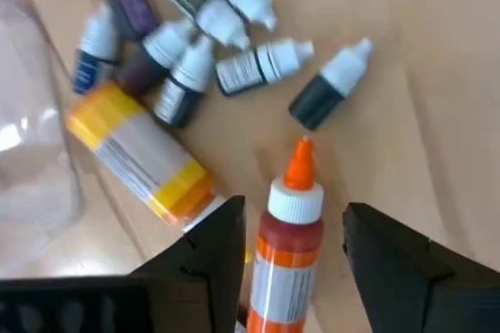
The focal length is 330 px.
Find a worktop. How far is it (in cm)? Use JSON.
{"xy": [467, 122], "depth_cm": 15.9}
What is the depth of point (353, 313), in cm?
20.5
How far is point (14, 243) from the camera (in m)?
0.235
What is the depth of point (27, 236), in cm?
23.1
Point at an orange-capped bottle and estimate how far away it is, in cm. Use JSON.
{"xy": [286, 243], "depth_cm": 15.1}
